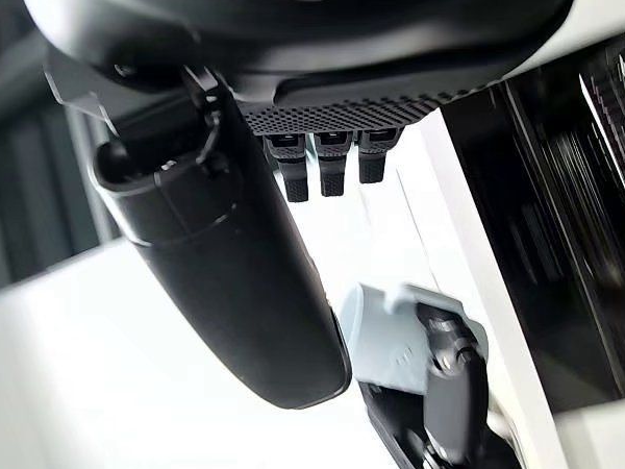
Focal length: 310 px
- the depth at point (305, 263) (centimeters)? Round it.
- 8 centimeters or so.
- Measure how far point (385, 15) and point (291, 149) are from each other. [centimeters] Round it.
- Just about 8 centimeters.
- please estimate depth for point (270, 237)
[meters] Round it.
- I'd estimate 0.07 meters.
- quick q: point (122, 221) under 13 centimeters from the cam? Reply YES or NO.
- YES
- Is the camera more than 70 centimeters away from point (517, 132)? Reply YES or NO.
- NO
